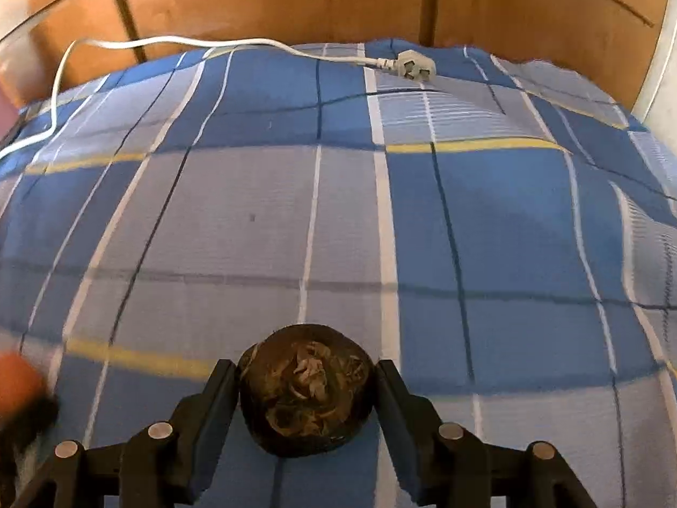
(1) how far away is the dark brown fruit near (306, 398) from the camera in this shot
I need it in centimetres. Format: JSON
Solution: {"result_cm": 9.5}
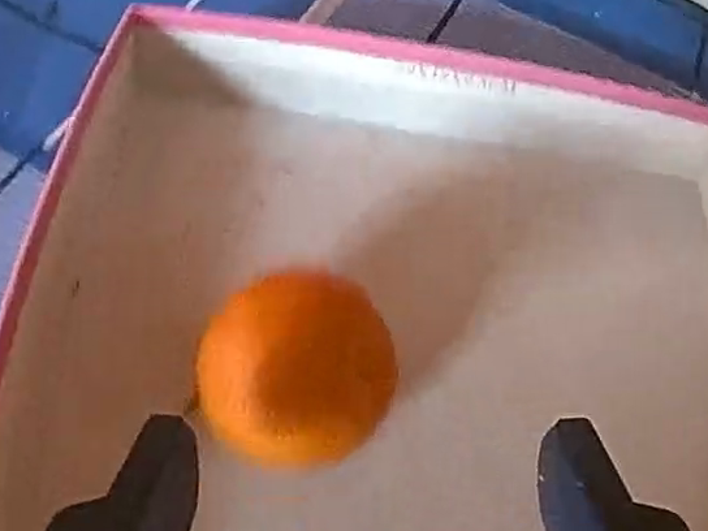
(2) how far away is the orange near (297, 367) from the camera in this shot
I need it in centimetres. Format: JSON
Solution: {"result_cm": 14.5}
